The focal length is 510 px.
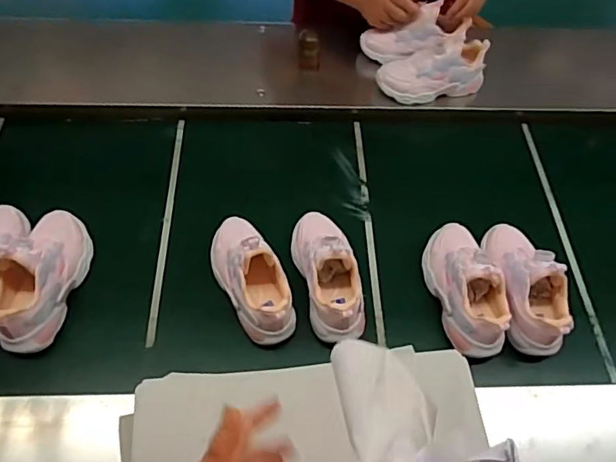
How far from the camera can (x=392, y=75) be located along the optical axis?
896mm

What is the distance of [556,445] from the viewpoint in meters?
0.625

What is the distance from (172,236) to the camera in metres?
0.783

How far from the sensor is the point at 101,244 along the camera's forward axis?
76.3 centimetres

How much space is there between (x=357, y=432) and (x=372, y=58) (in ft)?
2.622

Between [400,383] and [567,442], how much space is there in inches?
15.64

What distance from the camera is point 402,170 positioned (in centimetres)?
91.8

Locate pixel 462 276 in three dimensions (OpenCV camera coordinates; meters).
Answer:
(0.202, 0.060, 0.673)

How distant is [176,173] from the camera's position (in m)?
0.846

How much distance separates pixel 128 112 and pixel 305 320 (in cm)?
49.9

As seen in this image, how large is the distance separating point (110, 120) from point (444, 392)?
27.31 inches

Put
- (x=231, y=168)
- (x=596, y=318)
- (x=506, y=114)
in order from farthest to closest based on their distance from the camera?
(x=506, y=114) > (x=231, y=168) > (x=596, y=318)

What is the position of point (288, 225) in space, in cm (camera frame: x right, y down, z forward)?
(-3.0, -0.8, 78.5)

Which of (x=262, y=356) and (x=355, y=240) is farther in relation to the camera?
(x=355, y=240)

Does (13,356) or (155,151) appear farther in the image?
(155,151)

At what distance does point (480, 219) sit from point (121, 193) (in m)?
0.594

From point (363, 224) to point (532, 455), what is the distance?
385mm

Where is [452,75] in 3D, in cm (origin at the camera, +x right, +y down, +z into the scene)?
(25.0, -26.8, 88.4)

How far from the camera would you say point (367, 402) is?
326mm

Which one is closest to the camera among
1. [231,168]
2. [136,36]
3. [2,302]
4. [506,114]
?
[2,302]

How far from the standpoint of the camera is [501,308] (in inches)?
26.34

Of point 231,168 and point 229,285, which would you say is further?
point 231,168

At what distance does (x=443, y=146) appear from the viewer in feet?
3.037
